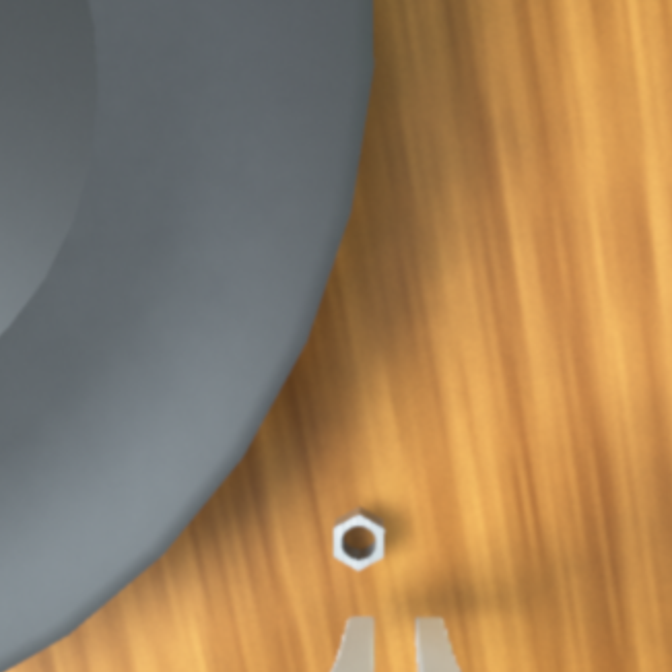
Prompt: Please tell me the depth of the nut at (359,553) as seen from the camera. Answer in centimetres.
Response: 10.8 centimetres

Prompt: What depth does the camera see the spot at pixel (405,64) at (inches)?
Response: 4.1 inches

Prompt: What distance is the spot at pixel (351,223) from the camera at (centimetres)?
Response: 10.7 centimetres

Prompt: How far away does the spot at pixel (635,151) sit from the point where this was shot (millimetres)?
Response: 102 millimetres

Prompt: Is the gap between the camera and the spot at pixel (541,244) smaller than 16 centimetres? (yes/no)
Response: Yes

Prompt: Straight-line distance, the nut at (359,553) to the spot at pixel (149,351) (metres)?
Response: 0.055 metres

